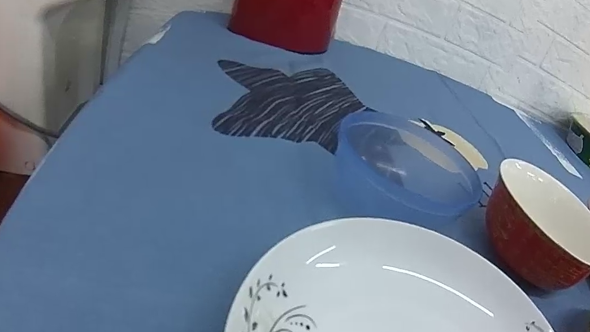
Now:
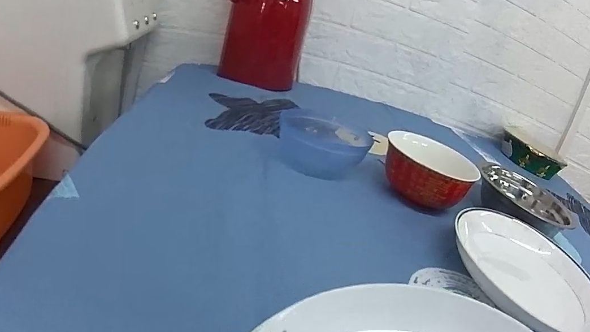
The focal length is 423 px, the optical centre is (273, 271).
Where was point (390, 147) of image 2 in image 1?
[505, 194]
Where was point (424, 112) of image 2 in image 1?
[484, 87]
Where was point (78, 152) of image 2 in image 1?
[45, 141]
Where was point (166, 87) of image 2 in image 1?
[160, 48]
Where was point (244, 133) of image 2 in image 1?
[276, 140]
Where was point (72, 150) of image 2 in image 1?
[35, 138]
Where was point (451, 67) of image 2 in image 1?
[522, 37]
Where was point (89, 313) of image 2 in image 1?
out of view
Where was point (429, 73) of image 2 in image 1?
[495, 42]
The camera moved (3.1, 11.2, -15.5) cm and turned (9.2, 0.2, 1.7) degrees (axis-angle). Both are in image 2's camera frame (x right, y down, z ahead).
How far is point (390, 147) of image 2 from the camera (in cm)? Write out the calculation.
In image 1: (505, 194)
Lens distortion: too large to triangulate
Depth ≈ 39.5 cm
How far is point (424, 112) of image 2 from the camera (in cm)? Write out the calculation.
In image 1: (484, 87)
Lens distortion: too large to triangulate
Depth ≈ 80.2 cm
